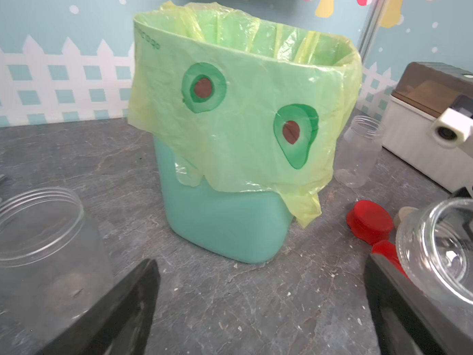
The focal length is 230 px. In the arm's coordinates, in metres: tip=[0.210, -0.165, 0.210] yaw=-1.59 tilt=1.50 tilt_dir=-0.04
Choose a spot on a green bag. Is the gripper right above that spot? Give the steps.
Green bag: pixel (245, 92)
Where the gripper would land: below the image
Gap right in the image ≈ -0.015 m
Gap up in the image ≈ 0.114 m
Image right, in the arm's axes = (cos(yaw), sin(yaw)) = (cos(-1.59), sin(-1.59)) = (-0.019, -1.000)
Image up, in the arm's axes = (-sin(yaw), cos(yaw)) = (1.000, -0.019)
Move = gap right · image right + gap up · image up = -0.015 · (-0.019, -1.000) + 0.114 · (1.000, -0.019) = (0.114, 0.013) m
Target = tip + move = (0.210, -0.165) + (0.114, 0.013) = (0.324, -0.152) m
Length of the move = √(0.114² + 0.013²) = 0.115 m
Lined up (within 0.02 m)? 0.115 ≥ 0.02, so no
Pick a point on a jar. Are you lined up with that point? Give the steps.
Jar: pixel (359, 145)
Where the gripper would land: below the image
Gap right in the image ≈ 0.212 m
Gap up in the image ≈ 0.316 m
Image right, in the arm's axes = (cos(yaw), sin(yaw)) = (cos(-1.59), sin(-1.59)) = (-0.019, -1.000)
Image up, in the arm's axes = (-sin(yaw), cos(yaw)) = (1.000, -0.019)
Move = gap right · image right + gap up · image up = 0.212 · (-0.019, -1.000) + 0.316 · (1.000, -0.019) = (0.312, -0.218) m
Target = tip + move = (0.210, -0.165) + (0.312, -0.218) = (0.522, -0.383) m
Length of the move = √(0.312² + (-0.218)²) = 0.381 m
Lined up (within 0.02 m)? 0.381 ≥ 0.02, so no
